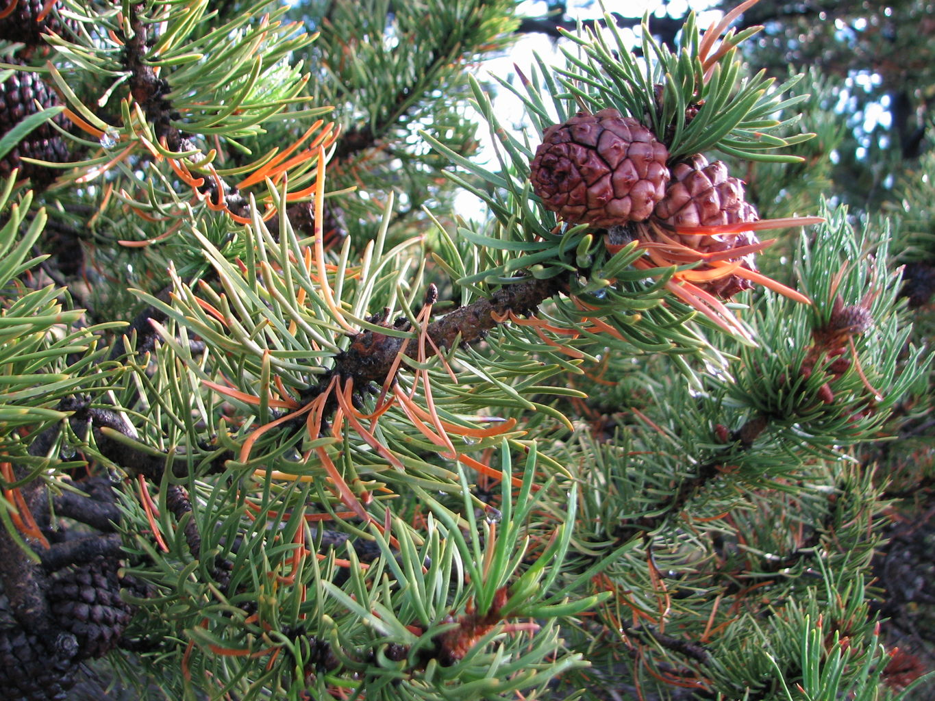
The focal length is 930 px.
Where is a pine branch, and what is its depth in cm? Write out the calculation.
Pixel: (443, 331)
Opposite edges: (320, 383), (565, 283)
Apparent span = sqrt((565 - 320)^2 + (383 - 283)^2) = 265 px
Physical span ≈ 8.2 cm
Depth = focal length * physical span / apparent span = 930 * 8.2 / 265 = 28.8 cm
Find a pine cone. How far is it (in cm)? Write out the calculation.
Pixel: (709, 209)
Opposite edges: (687, 159), (742, 289)
Apparent span = sqrt((742 - 687)^2 + (289 - 159)^2) = 141 px
Physical span ≈ 4.1 cm
Depth = focal length * physical span / apparent span = 930 * 4.1 / 141 = 27.0 cm
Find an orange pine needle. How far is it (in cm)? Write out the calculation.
Pixel: (744, 226)
Opposite edges: (660, 226), (823, 220)
Apparent span = sqrt((823 - 660)^2 + (226 - 220)^2) = 163 px
Physical span ≈ 4.4 cm
Depth = focal length * physical span / apparent span = 930 * 4.4 / 163 = 25.1 cm
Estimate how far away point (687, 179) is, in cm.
27.3
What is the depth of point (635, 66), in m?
0.282
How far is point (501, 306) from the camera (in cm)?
28.2
